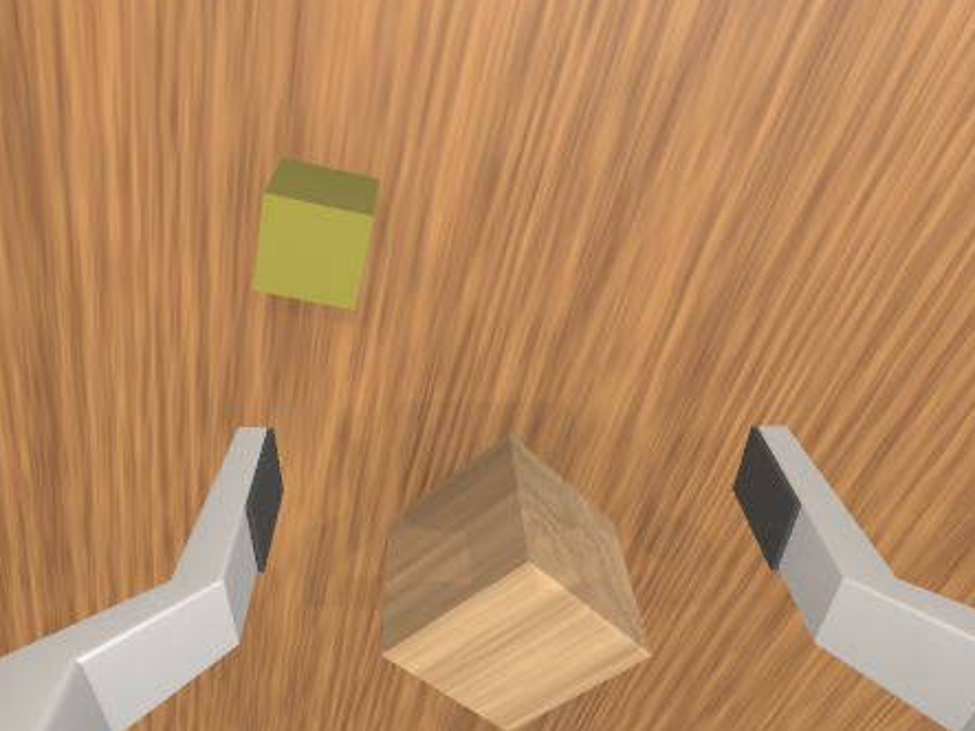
(1) My fingers vs the block seen at (x=315, y=234): how far apart, left to right? Give it in mm. Just the number. Count right as positive.
Solution: -38
(2) What's the approach distance from the fingertips to pixel (x=34, y=324)? Give it in mm. Just the number.
Solution: 86
(3) Tool tip moves 40 mm along its heading. Still short of the block seen at (x=315, y=234) afterwards?
Solution: yes
(4) In the direction the gripper is pointing, how far off is the block seen at (x=509, y=588)? Give it in mm. Just the number.
Solution: 34
